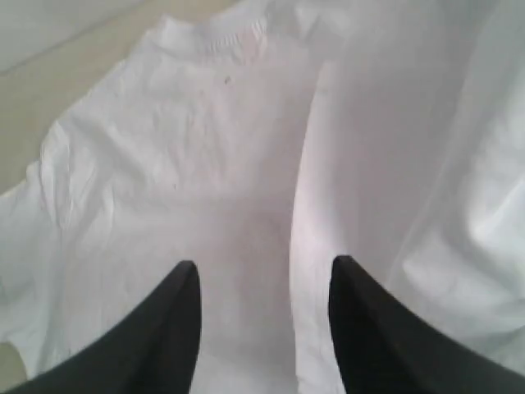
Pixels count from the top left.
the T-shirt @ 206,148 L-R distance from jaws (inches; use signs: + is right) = -1.5
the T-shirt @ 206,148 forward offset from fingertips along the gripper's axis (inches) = 6.6
